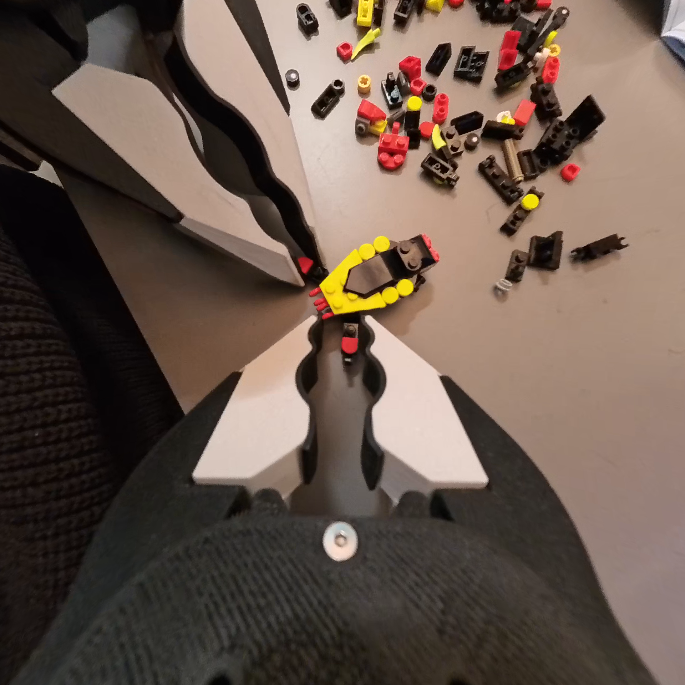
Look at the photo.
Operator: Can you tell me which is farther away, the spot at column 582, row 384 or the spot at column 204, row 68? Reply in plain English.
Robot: The spot at column 582, row 384 is the farther one.
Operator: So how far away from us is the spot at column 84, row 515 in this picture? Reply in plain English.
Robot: I'd say 4.1 inches.
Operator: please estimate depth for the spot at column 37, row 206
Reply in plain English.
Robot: Its depth is about 6.3 inches.
